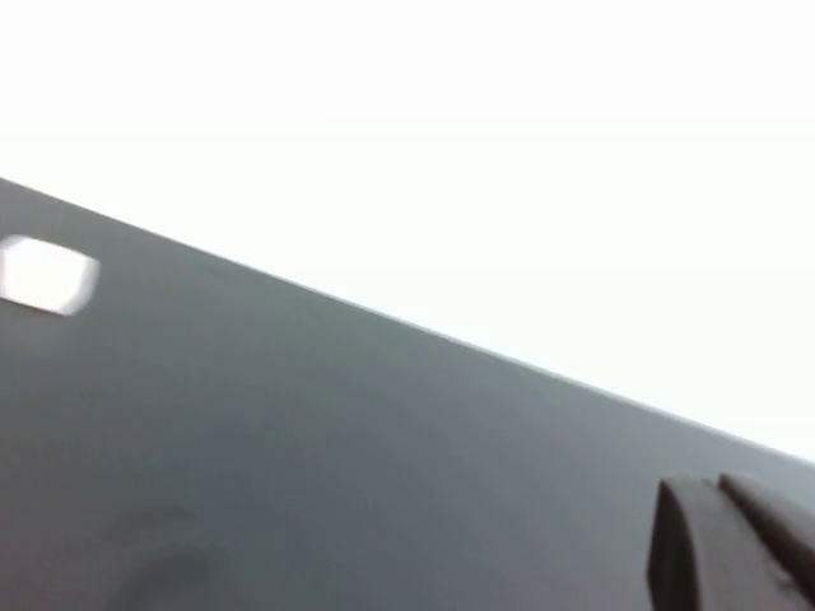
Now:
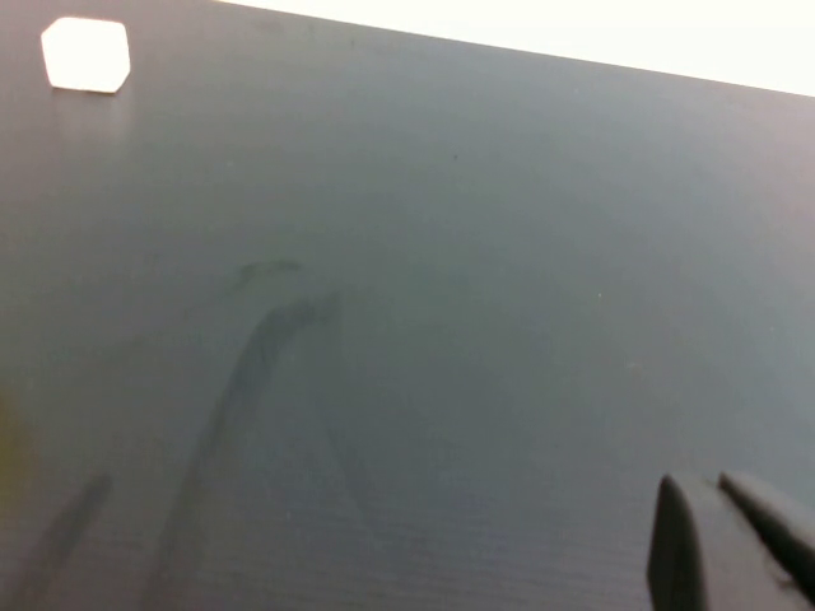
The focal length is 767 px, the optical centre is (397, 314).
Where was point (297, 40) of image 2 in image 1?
[240, 288]
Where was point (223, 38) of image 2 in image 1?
[172, 277]
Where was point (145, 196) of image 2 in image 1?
[65, 425]
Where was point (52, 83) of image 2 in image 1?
[5, 294]
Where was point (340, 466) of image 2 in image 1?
out of view
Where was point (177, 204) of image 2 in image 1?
[95, 437]
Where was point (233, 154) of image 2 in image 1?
[160, 392]
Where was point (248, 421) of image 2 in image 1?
out of view
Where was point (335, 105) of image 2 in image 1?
[265, 356]
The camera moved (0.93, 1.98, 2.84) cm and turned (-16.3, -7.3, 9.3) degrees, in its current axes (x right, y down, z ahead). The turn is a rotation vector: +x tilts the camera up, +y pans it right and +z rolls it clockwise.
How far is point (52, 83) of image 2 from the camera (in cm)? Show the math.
In image 1: (5, 294)
Lens distortion: small
Corrected for the turn = (5, 294) rotated by (16.3, 7.3, -9.3) degrees = (94, 132)
Parallax in y = 132 - 83 = 49 px
Pixels from centre = 132 - 314 = -182 px
Depth = (focal length * move down - pixels from centre * move ahead) / parallax = (767 * 1.98 - (-182) * 2.84) / 49 = (1518.66 - (-516.88)) / 49 = 2035.54 / 49 = 41.5 cm
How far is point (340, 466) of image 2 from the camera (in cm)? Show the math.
In image 1: out of view, so can't triangulate
Depth by eye ~ 24.6 cm
